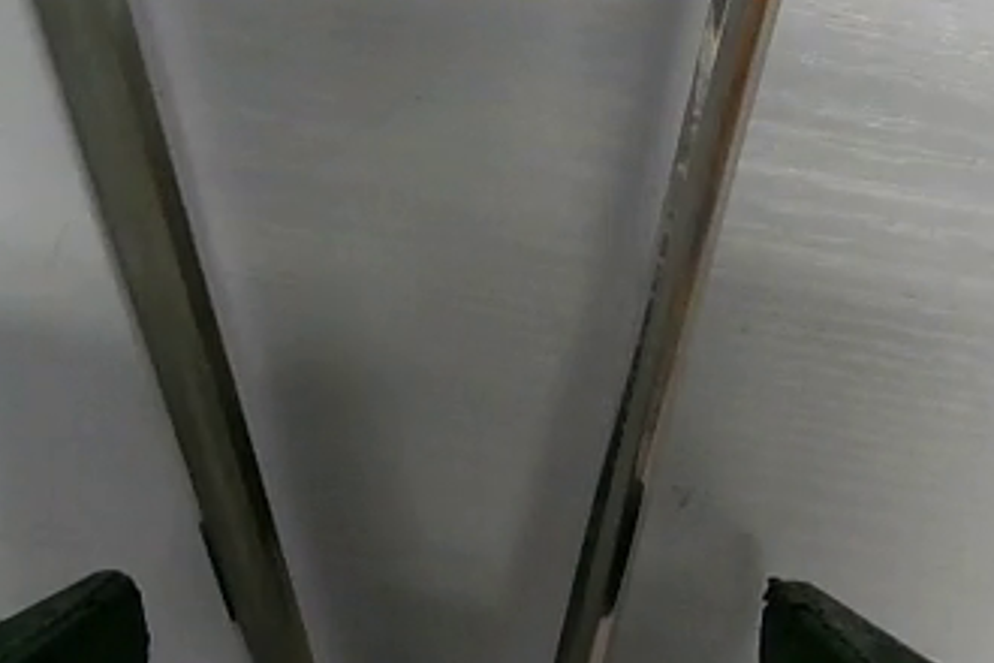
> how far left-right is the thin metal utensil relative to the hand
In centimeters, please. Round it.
4 cm left
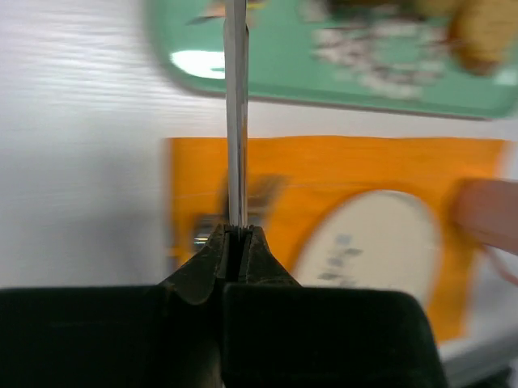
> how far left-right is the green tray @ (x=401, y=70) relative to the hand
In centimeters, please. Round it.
15 cm right
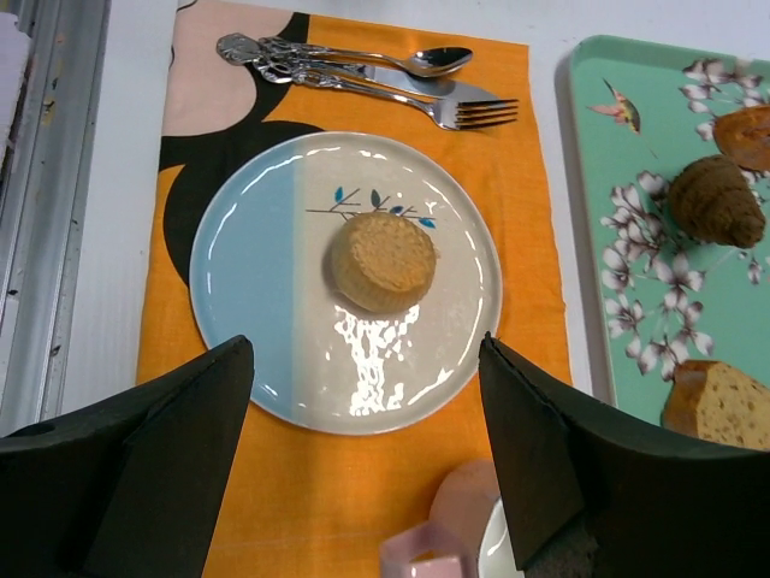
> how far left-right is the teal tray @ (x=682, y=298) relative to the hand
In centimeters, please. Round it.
25 cm right
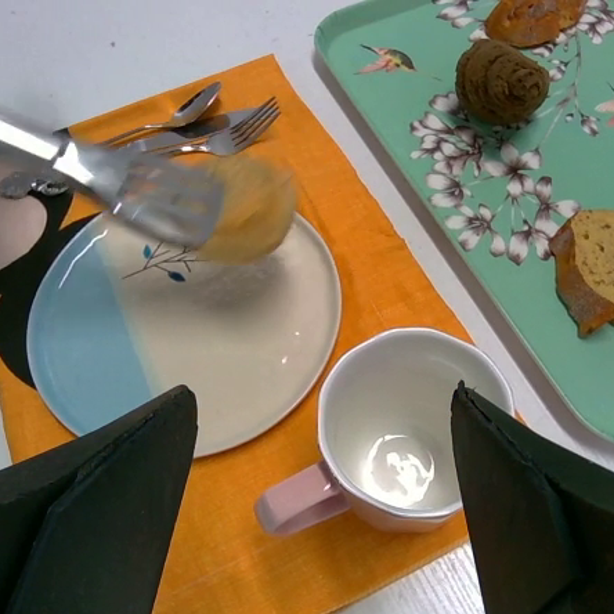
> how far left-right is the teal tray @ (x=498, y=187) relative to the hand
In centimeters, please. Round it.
12 cm right
